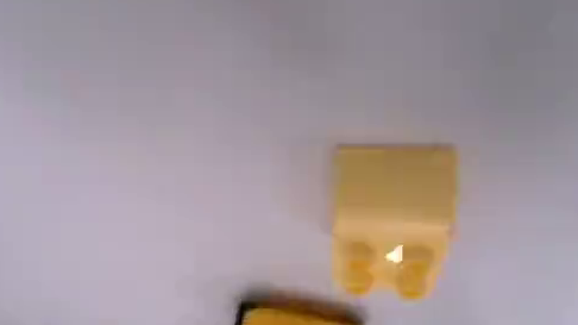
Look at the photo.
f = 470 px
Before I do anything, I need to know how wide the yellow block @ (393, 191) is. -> Approximately 3.2 centimeters
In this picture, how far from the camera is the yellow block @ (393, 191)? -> Approximately 12.4 centimeters
